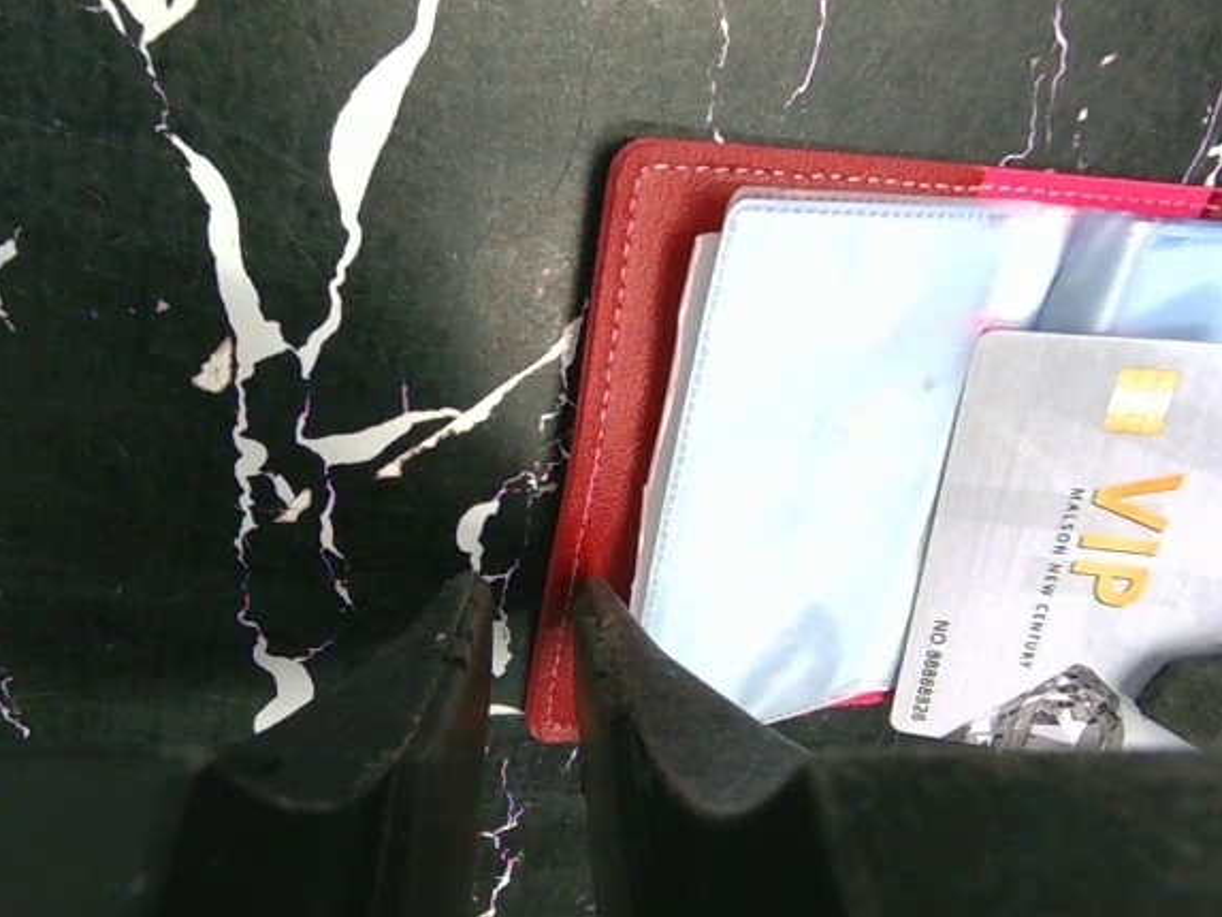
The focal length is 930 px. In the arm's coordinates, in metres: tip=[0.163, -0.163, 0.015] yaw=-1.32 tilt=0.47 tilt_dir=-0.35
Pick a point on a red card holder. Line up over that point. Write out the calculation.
Red card holder: at (674, 175)
Spot straight below the gripper: (523, 584)
Error right in the picture ≈ 0.020 m
Error up in the picture ≈ 0.064 m
Picture right, in the arm's axes = (cos(yaw), sin(yaw)) = (cos(-1.32), sin(-1.32)) = (0.248, -0.969)
Picture up, in the arm's axes = (-sin(yaw), cos(yaw)) = (0.969, 0.248)
Move = error right · picture right + error up · picture up = 0.020 · (0.248, -0.969) + 0.064 · (0.969, 0.248) = (0.067, -0.004) m
New position = tip + move = (0.163, -0.163) + (0.067, -0.004) = (0.230, -0.167) m
Length of the move = √(0.067² + (-0.004)²) = 0.067 m
Lined up before the move (within 0.02 m)? 0.067 ≥ 0.02, so no
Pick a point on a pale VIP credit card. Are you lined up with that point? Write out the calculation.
Pale VIP credit card: at (1139, 442)
Spot straight below the gripper: (523, 584)
Error right in the picture ≈ 0.102 m
Error up in the picture ≈ 0.019 m
Picture right, in the arm's axes = (cos(yaw), sin(yaw)) = (cos(-1.32), sin(-1.32)) = (0.248, -0.969)
Picture up, in the arm's axes = (-sin(yaw), cos(yaw)) = (0.969, 0.248)
Move = error right · picture right + error up · picture up = 0.102 · (0.248, -0.969) + 0.019 · (0.969, 0.248) = (0.044, -0.094) m
New position = tip + move = (0.163, -0.163) + (0.044, -0.094) = (0.207, -0.257) m
Length of the move = √(0.044² + (-0.094)²) = 0.104 m
Lined up (within 0.02 m)? 0.104 ≥ 0.02, so no
